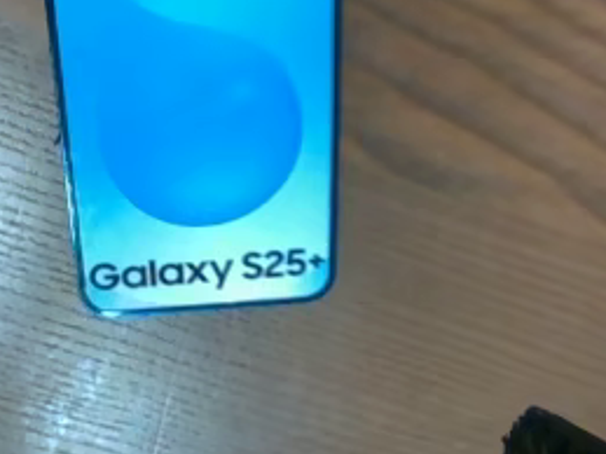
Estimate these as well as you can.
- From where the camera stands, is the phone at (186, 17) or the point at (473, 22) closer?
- the phone at (186, 17)
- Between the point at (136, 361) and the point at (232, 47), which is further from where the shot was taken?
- the point at (136, 361)
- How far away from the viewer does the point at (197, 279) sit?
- roughly 22.2 cm
